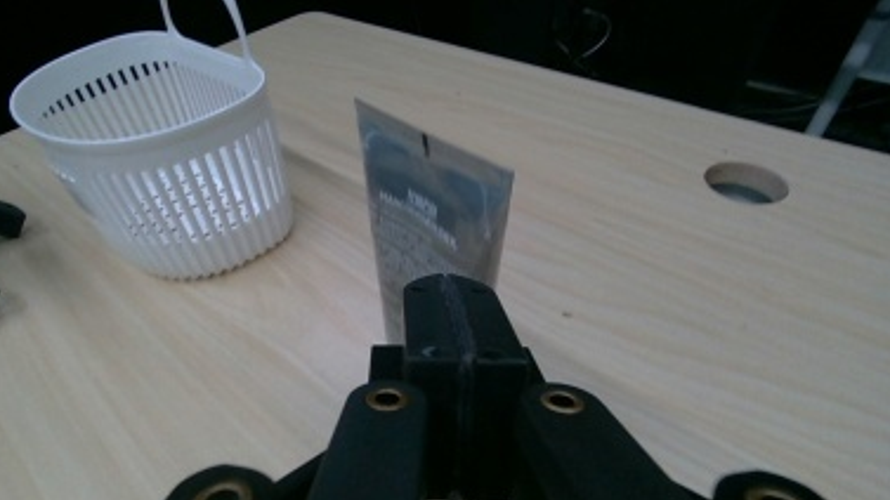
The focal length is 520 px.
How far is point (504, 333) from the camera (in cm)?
8.4
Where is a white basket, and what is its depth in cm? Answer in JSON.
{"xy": [145, 114], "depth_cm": 37.7}
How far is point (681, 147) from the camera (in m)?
0.376
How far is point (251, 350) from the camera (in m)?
0.276
